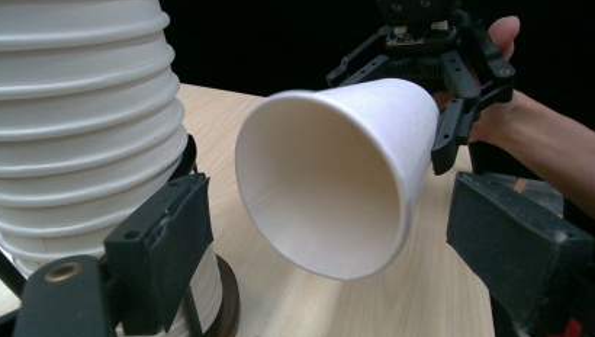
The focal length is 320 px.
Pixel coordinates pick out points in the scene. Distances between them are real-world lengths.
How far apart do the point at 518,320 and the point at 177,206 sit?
0.077 m

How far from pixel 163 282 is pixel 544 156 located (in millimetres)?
310

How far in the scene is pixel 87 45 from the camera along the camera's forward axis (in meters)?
0.101

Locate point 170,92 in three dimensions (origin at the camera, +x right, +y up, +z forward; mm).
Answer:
(-54, 33, 135)

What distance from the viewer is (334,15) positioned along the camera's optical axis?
0.720 metres

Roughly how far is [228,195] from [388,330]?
200 millimetres

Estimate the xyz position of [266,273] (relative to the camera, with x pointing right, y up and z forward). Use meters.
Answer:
(-0.025, -0.086, 0.256)

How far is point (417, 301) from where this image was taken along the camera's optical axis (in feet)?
0.783

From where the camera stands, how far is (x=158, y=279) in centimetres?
6.7

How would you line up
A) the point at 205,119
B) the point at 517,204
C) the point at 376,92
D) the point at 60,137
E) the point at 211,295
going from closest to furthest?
the point at 517,204 < the point at 60,137 < the point at 376,92 < the point at 211,295 < the point at 205,119

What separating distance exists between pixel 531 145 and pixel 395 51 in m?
0.148

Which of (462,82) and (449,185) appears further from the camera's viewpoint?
(449,185)

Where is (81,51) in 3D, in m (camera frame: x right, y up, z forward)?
(-0.069, 0.037, 0.101)

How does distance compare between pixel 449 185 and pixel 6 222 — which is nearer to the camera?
pixel 6 222

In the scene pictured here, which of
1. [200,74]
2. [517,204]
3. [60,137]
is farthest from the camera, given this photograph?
[200,74]

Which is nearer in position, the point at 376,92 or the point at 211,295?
the point at 376,92

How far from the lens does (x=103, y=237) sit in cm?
12.8

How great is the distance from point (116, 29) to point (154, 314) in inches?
3.62

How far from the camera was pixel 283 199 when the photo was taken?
164mm

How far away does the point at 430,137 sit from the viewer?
15.9 centimetres

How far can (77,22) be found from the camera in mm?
97

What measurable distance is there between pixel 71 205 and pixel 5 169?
0.023 m

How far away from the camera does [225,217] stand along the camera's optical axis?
0.309m
